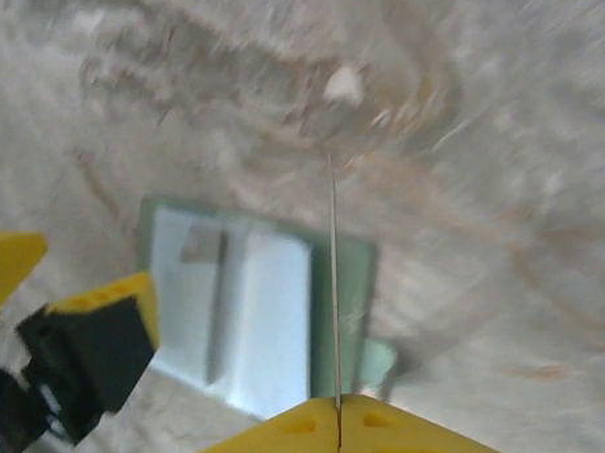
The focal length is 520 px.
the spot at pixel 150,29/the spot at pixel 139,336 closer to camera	The spot at pixel 139,336.
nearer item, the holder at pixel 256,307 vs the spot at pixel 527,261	The spot at pixel 527,261.
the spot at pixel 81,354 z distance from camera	22.9 centimeters.
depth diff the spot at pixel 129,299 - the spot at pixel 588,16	7.2 centimeters.
